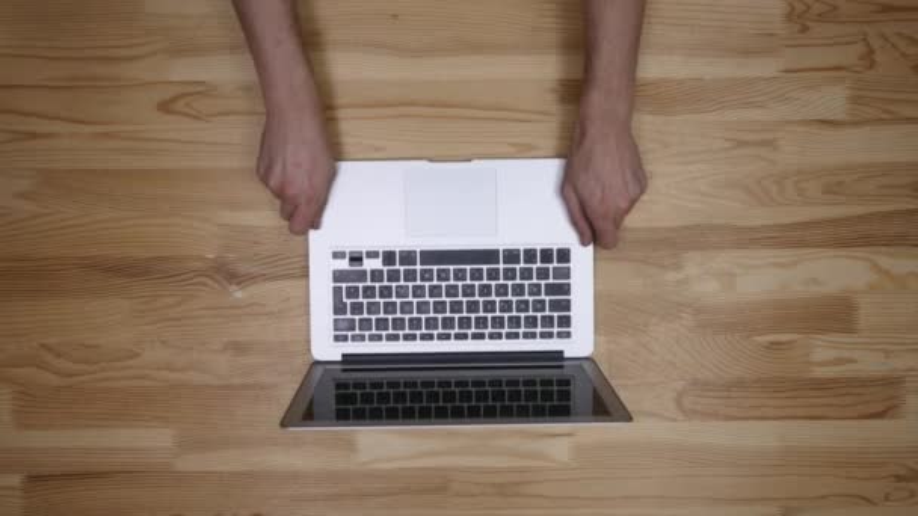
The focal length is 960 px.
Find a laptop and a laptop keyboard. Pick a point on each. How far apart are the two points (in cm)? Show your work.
Laptop: pixel (450, 301), depth ≈ 109.2 cm
Laptop keyboard: pixel (450, 296), depth ≈ 109.2 cm
Difference in the image plane ≈ 0.5 cm
Depth difference = 109.2 − 109.2 = 0.0 cm
Distance = √(difference in the image plane² + depth difference²) = √(0.5² + 0.0²) = 0.5 cm
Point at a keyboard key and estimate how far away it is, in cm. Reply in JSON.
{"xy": [461, 257], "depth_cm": 109.4}
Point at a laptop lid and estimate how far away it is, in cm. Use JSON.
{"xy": [453, 391], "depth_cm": 103.4}
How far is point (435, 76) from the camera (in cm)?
112.2
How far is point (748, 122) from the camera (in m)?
1.128
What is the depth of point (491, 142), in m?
1.120
